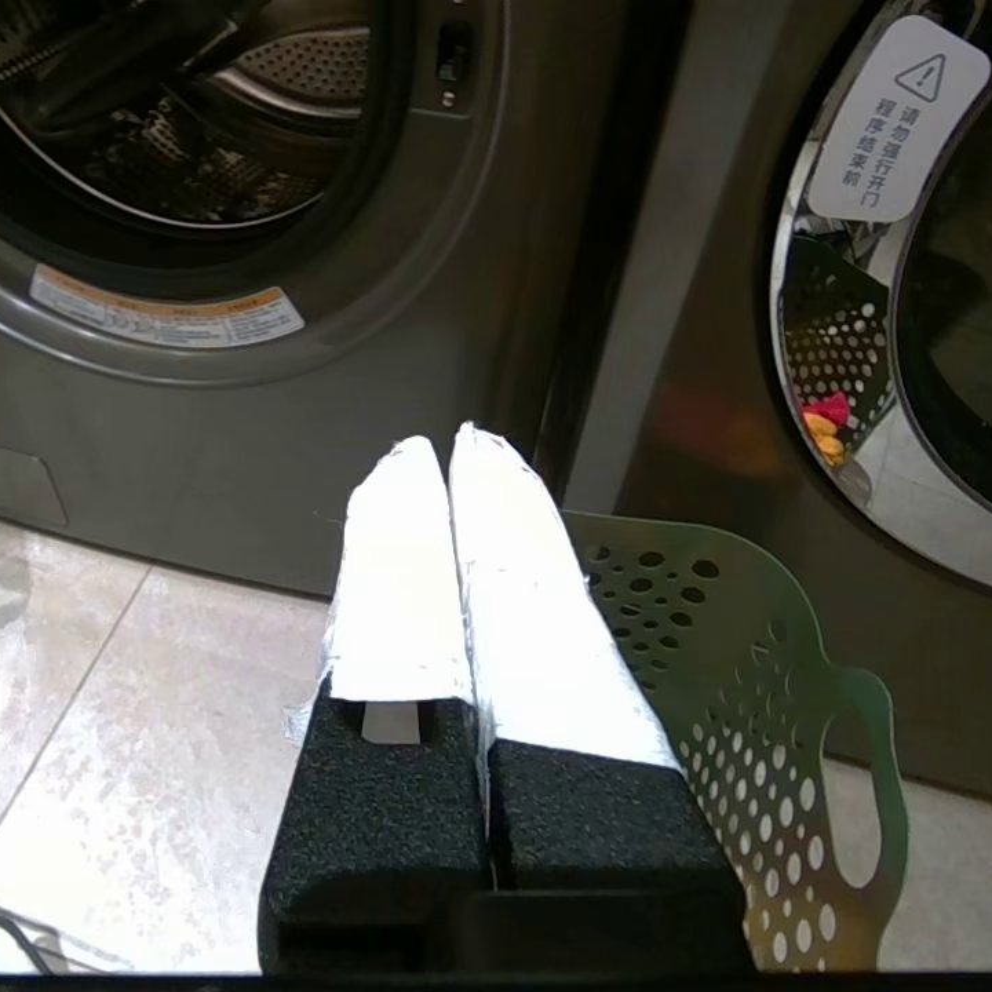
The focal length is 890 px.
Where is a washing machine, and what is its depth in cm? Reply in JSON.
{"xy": [922, 390], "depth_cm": 53.3}
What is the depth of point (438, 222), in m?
0.619
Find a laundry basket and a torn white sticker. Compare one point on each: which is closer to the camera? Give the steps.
Laundry basket: at (701, 601), depth ≈ 67.7 cm
Torn white sticker: at (922, 77), depth ≈ 41.8 cm
Compare the depths: 41.8 < 67.7
Answer: torn white sticker
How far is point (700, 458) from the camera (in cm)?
64.5
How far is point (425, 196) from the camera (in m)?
0.619
